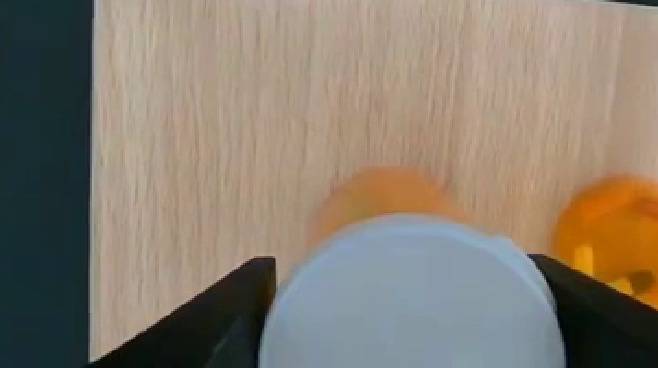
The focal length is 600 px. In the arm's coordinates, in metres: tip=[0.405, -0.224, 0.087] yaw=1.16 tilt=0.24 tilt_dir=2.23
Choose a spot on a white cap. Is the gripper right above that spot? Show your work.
White cap: at (411, 359)
Spot straight below the gripper: (396, 276)
Offset right in the picture ≈ -0.004 m
Offset up in the picture ≈ -0.004 m
Picture right, in the arm's axes = (cos(yaw), sin(yaw)) = (cos(1.16), sin(1.16)) = (0.399, 0.917)
Picture up, in the arm's axes = (-sin(yaw), cos(yaw)) = (-0.917, 0.399)
Move = offset right × picture right + offset up × picture up = -0.004 × (0.399, 0.917) + (-0.004) × (-0.917, 0.399) = (0.002, -0.005) m
New position = tip + move = (0.405, -0.224) + (0.002, -0.005) = (0.407, -0.229) m
Distance to move = √(0.002² + (-0.005)²) = 0.005 m
Lined up (within 0.02 m)? 0.005 < 0.02, so yes
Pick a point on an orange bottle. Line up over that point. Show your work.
Orange bottle: at (657, 238)
Spot straight below the gripper: (396, 276)
Offset right in the picture ≈ 0.071 m
Offset up in the picture ≈ -0.002 m
Picture right, in the arm's axes = (cos(yaw), sin(yaw)) = (cos(1.16), sin(1.16)) = (0.399, 0.917)
Picture up, in the arm's axes = (-sin(yaw), cos(yaw)) = (-0.917, 0.399)
Move = offset right × picture right + offset up × picture up = 0.071 × (0.399, 0.917) + (-0.002) × (-0.917, 0.399) = (0.030, 0.064) m
New position = tip + move = (0.405, -0.224) + (0.030, 0.064) = (0.435, -0.160) m
Distance to move = √(0.030² + 0.064²) = 0.071 m
Lined up to begin with (within 0.02 m)? 0.071 ≥ 0.02, so no
